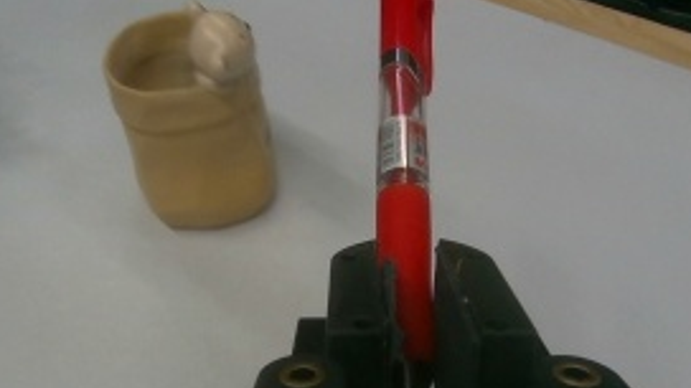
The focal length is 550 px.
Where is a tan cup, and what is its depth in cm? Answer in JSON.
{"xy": [196, 130], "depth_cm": 24.0}
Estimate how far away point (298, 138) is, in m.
0.33
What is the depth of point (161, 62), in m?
0.28
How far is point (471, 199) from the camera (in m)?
0.30
